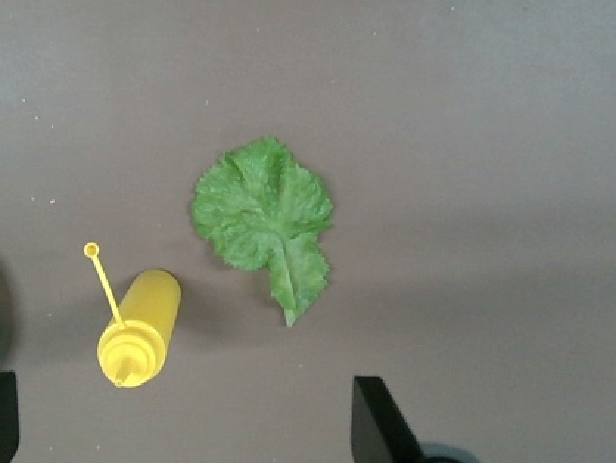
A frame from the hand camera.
Input: After swapping the positions of the yellow plastic squeeze bottle at (137, 336) and the leaf in an editor, which side of the yellow plastic squeeze bottle at (137, 336) is the leaf on, right or left?
Output: left
Input: In a left-right mirrored copy of the photo, which side of the leaf is the yellow plastic squeeze bottle at (137, 336) on, left or right?
Output: right
